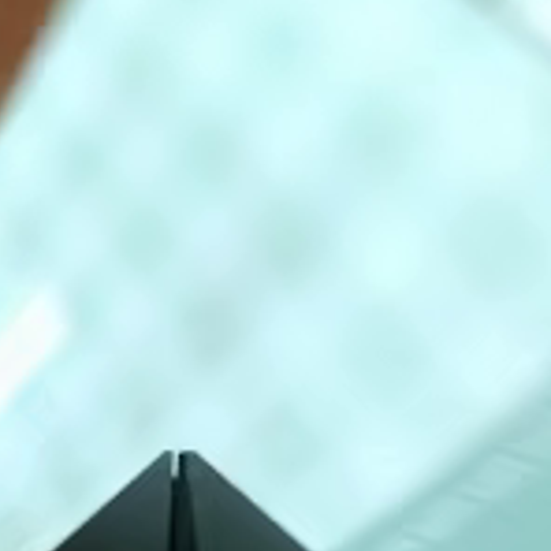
In camera coordinates, point (191, 340) has a depth of 52.3 centimetres.
The camera depth at point (9, 232) is 60.5 centimetres.
The distance of point (228, 266) from point (9, 232) is about 19.0 centimetres.
The camera depth at point (228, 266) is 51.5 centimetres.
